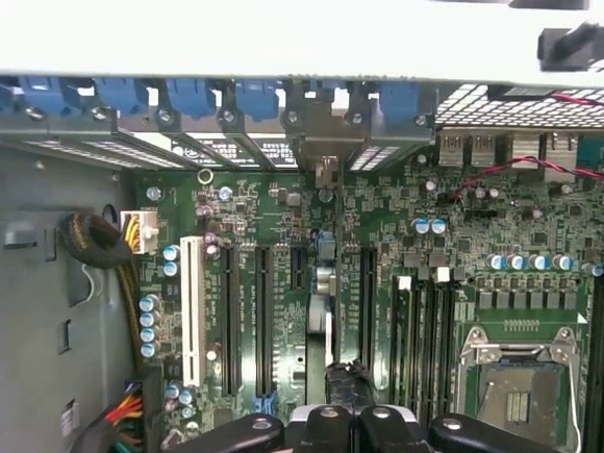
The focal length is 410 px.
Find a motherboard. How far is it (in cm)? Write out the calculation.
Pixel: (446, 288)
Endpoints: (143, 293), (596, 302)
Apparent size = √((596 − 143)² + (302 − 293)²) = 453 px
Physical size ≈ 27.5 cm
Depth = focal length × physical size ÷ apparent size = 410 × 27.5 ÷ 453 = 24.9 cm
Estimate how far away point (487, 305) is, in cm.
24.6
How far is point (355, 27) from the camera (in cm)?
8.9
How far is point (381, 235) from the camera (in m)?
0.243
